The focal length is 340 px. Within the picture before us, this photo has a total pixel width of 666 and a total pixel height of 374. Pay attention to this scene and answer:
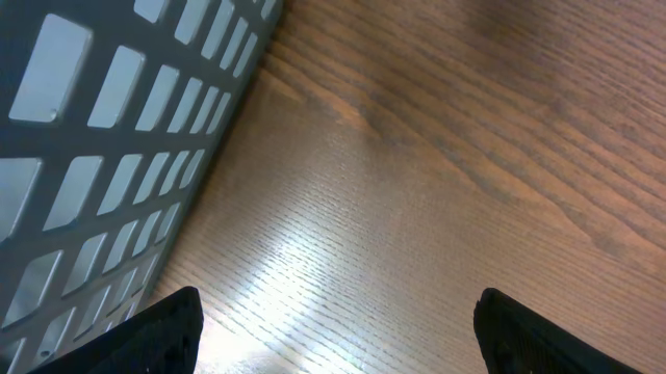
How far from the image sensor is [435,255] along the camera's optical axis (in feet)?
0.79

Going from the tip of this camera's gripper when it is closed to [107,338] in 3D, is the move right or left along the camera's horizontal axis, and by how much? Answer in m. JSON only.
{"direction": "left", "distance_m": 0.044}

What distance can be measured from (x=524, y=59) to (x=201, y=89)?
0.20 m

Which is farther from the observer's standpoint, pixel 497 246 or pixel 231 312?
pixel 231 312

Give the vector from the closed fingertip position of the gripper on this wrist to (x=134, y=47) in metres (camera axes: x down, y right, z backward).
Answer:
(-0.076, -0.060, -0.006)

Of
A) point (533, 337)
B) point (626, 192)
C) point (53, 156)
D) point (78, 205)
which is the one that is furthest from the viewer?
point (626, 192)

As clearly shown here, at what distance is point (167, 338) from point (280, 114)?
0.18 meters

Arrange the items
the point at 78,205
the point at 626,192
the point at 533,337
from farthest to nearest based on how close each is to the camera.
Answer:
the point at 626,192 → the point at 78,205 → the point at 533,337

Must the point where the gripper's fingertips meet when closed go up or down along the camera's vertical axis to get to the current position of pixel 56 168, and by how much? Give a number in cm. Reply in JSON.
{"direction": "up", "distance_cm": 3.9}

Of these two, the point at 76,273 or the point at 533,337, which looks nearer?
the point at 533,337

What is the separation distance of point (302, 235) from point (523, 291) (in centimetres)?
16.2

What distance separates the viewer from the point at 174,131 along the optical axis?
0.496ft

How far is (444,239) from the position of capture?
238mm

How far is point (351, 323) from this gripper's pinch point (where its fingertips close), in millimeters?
169

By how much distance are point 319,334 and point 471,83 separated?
21.0cm

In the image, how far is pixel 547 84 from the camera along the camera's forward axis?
0.735 ft

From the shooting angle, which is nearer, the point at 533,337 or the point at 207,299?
the point at 533,337

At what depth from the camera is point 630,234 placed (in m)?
0.23

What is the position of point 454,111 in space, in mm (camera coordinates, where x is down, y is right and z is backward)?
(-52, 81, -231)

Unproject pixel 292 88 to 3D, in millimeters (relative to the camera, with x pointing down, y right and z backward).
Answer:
(-70, -30, -240)

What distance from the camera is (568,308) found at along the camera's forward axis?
0.767ft

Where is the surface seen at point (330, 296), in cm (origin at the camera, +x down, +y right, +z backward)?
(8.1, -0.4, -25.0)

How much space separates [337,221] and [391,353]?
106mm

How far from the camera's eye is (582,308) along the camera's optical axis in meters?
0.23

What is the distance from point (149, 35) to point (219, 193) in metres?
0.16

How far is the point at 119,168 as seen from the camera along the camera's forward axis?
124 millimetres

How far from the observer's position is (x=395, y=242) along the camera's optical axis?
242 millimetres
